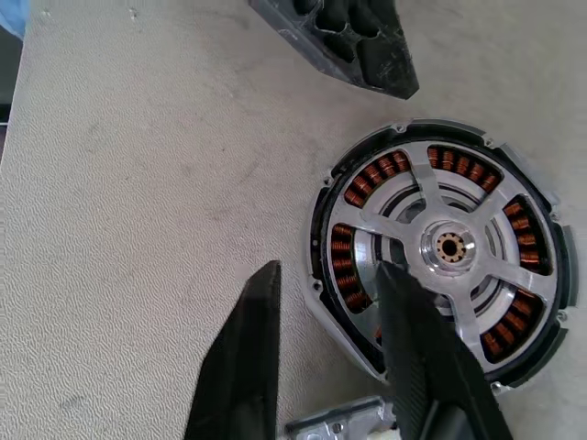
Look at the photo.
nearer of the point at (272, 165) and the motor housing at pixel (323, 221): motor housing at pixel (323, 221)
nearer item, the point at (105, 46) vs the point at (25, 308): point at (25, 308)
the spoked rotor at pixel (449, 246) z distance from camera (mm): 114
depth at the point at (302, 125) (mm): 149
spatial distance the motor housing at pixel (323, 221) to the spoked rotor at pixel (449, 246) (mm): 41
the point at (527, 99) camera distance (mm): 165
